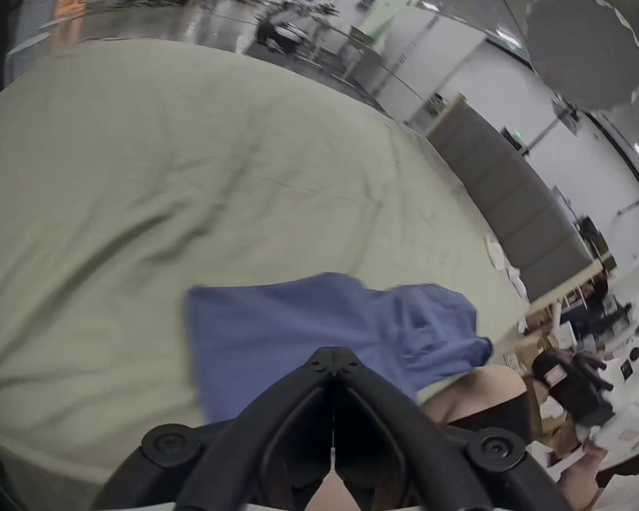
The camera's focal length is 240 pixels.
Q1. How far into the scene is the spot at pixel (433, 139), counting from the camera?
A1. 120.1 centimetres or so.

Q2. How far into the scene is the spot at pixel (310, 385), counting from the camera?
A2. 8.1 centimetres or so.

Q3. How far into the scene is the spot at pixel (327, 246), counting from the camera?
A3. 34.6 centimetres or so.

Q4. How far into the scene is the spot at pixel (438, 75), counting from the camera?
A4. 203.3 centimetres or so.

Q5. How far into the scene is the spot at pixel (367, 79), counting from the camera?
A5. 313.6 centimetres or so.

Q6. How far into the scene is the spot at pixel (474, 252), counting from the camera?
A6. 65.0 centimetres or so.

